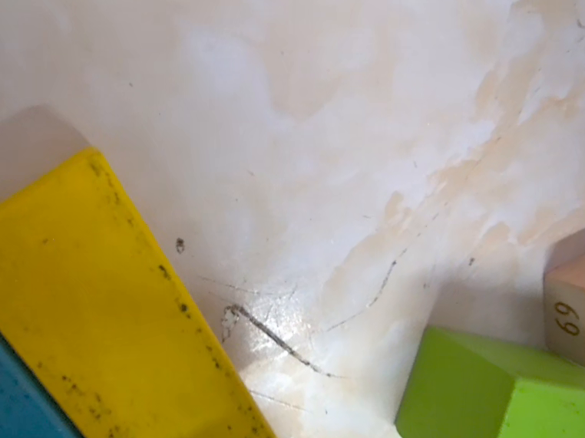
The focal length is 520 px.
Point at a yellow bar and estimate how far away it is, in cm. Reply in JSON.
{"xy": [63, 266], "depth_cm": 8.8}
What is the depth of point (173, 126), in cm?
10.4
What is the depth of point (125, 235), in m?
0.091
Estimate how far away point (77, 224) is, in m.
0.087
